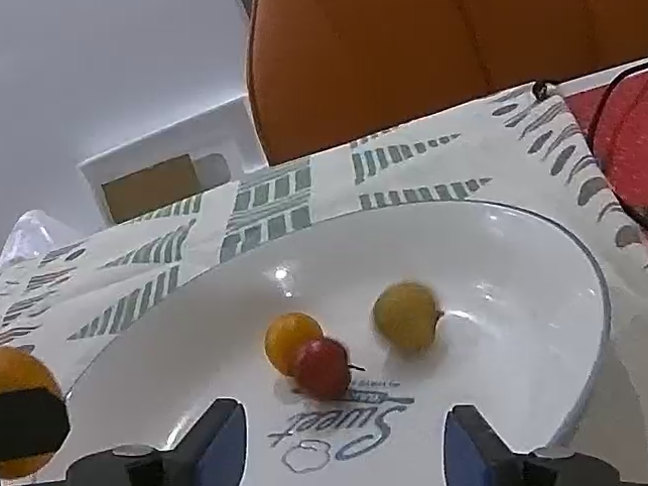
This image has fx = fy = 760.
If the picture were mirrored horizontally, on which side of the yellow-green fruit seen at [406, 312] would the smaller orange seen at [288, 335] show up, right or left?
right

If I exchange the positions of the yellow-green fruit seen at [406, 312] and the smaller orange seen at [288, 335], which way does the yellow-green fruit seen at [406, 312] travel in this photo, left or right?
left

